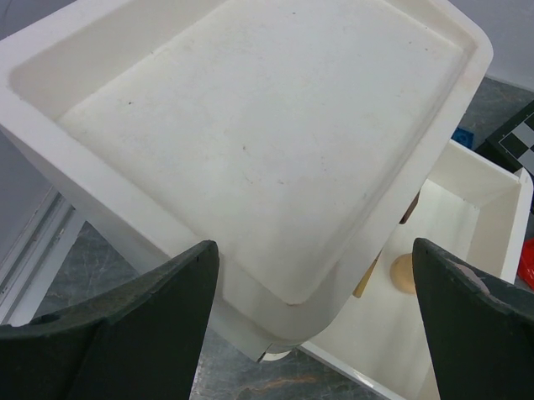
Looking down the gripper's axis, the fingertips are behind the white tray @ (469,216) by 164 millimeters.
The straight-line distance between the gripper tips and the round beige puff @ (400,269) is 210 millimeters.
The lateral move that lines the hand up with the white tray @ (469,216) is 172 millimeters to the right.
